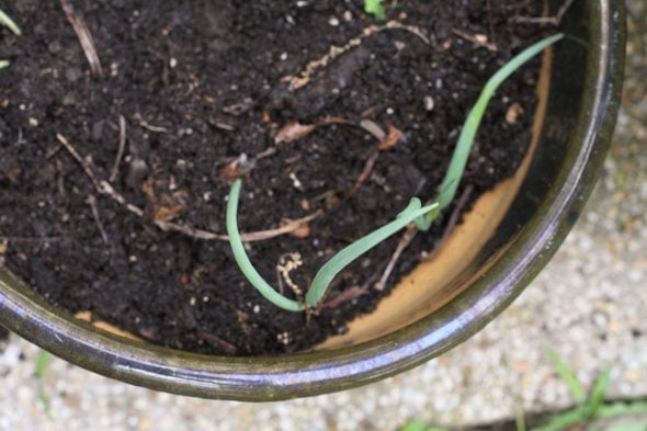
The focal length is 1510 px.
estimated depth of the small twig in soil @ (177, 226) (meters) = 0.597
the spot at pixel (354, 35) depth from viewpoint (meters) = 0.603
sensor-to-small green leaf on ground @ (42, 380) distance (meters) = 0.684
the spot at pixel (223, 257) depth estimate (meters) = 0.602
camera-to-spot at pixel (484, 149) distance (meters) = 0.610
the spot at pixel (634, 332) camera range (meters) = 0.711
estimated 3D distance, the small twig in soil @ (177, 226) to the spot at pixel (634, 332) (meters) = 0.240
